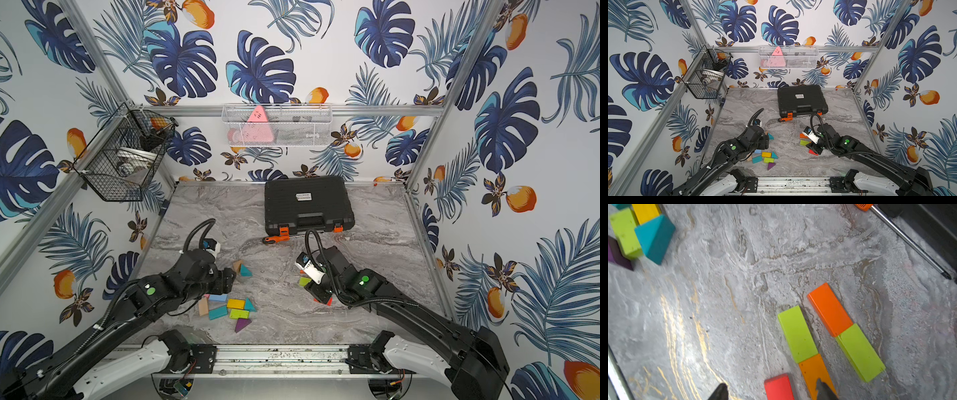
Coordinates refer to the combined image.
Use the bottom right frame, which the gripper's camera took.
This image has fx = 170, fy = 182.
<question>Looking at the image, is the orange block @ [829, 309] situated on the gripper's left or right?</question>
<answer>right</answer>
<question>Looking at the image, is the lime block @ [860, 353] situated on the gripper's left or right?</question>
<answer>right</answer>
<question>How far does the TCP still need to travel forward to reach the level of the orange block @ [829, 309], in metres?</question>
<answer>0.126</answer>
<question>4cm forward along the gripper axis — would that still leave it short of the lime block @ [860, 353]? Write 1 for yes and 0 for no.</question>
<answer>1</answer>
